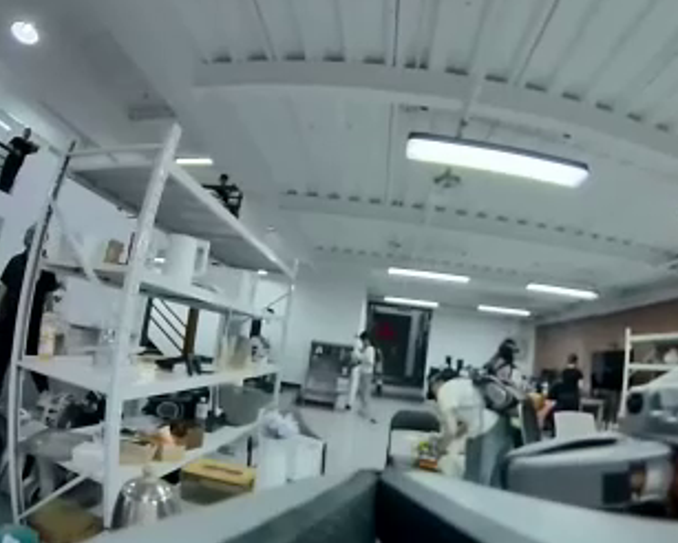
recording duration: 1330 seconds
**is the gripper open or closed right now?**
i can't tell for sure, since the jaws aren't clearly visible in this view.

**how far away is the kettle at x=146, y=499 from pixel x=215, y=144**
approx. 2.5 meters

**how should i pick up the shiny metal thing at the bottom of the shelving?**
grip it gently but firmly and keep it upright, since its smooth metal surface could slip and it may have liquid inside.

**How far off is pixel x=215, y=144 from whoever took this picture?**
approx. 2.5 meters

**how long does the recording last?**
the recording lasts 1330 seconds.

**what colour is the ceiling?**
white or pale grey

